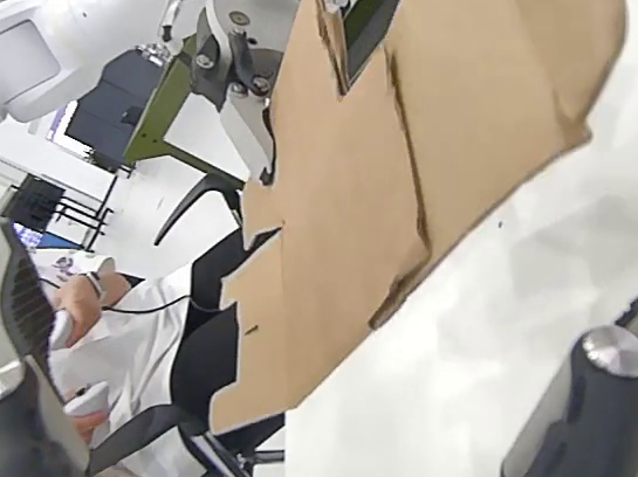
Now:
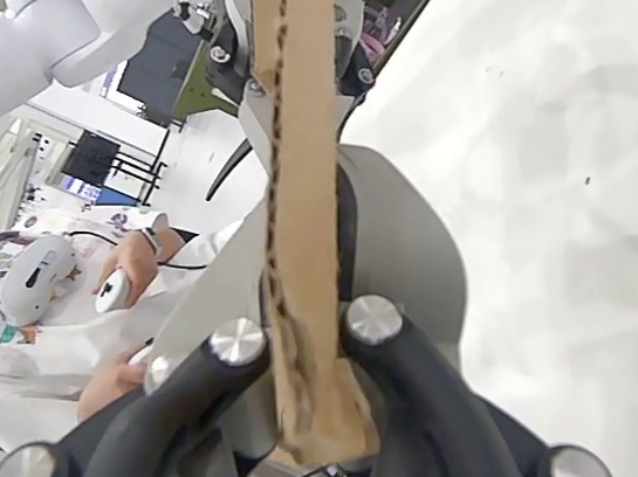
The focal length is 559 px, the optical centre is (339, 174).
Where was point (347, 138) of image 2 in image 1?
hidden
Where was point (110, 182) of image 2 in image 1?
[52, 228]
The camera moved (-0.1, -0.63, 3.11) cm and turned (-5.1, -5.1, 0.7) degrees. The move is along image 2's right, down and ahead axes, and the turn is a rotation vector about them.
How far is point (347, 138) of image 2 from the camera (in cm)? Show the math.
Same point in image 1: hidden, so can't triangulate
Depth ~ 69.8 cm
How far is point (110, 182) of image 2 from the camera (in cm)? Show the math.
Same point in image 1: (52, 228)
Lens distortion: small
Corrected for the turn = (52, 228) rotated by (5.1, 5.1, -0.7) degrees = (114, 180)
Disparity in x = 114 - 110 = 4 px, too small to triangulate
Depth ~ 484.0 cm
